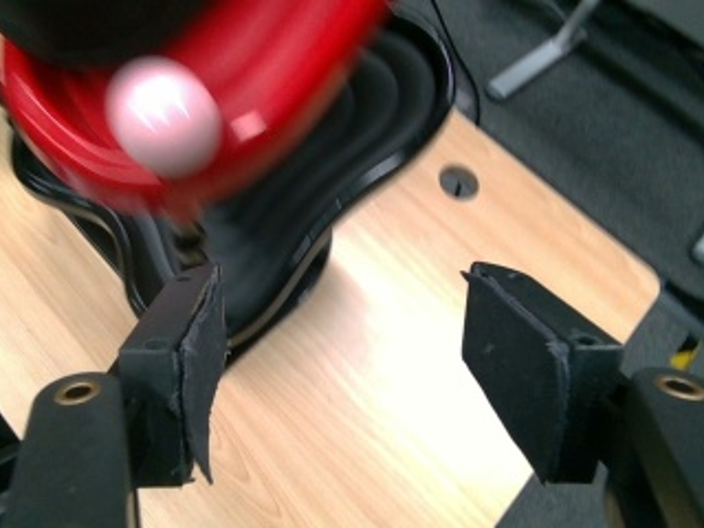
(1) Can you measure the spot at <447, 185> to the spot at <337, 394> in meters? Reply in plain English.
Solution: Best guess: 0.28 m.
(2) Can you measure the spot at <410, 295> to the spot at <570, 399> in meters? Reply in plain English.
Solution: Best guess: 0.44 m.
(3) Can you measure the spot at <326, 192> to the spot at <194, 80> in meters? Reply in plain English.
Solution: Best guess: 0.21 m.
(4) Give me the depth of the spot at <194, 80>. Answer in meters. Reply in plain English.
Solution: 0.14 m from the camera.
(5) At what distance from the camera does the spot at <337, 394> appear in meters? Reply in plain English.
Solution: Approximately 0.45 m.
